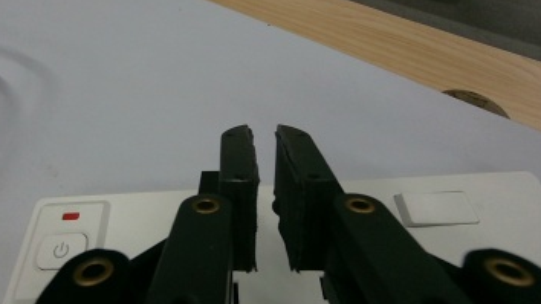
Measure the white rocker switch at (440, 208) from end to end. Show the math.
True size: about 2.9 cm
Opposite edges: (400, 210), (471, 207)
Size in pixels = sqrt((471 - 400)^2 + (210 - 207)^2) = 71 px
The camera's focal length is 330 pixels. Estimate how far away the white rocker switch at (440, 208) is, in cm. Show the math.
Depth = focal length * true size / size in pixels = 330 * 2.9 / 71 = 13.5 cm
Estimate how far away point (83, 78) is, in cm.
22.0
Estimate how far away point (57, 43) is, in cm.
24.3
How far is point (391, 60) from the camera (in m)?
0.25
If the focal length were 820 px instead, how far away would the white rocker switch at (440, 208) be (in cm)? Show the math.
Depth = focal length * true size / size in pixels = 820 * 2.9 / 71 = 33.5 cm
